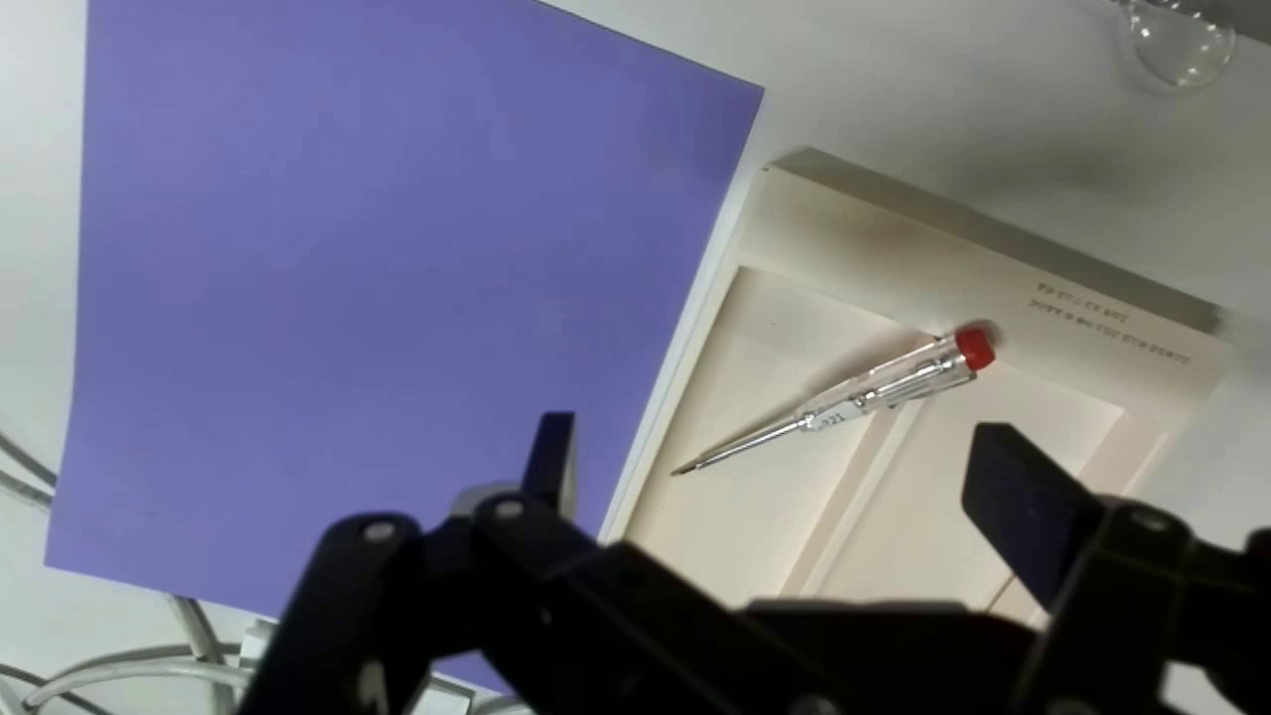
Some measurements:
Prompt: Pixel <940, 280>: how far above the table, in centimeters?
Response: About 3.0cm

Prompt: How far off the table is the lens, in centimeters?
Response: About 29.7cm

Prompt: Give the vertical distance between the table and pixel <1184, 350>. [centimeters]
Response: About 3.0cm

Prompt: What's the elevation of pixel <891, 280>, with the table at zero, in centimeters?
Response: About 3.0cm

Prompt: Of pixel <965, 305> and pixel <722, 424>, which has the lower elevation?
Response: Pixel <722, 424>

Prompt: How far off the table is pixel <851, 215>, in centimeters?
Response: About 2.9cm

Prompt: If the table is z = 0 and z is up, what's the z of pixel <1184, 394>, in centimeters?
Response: About 3.1cm

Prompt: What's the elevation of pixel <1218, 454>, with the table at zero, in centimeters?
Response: About 0.0cm

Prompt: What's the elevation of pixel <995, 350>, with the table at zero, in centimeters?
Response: About 3.1cm

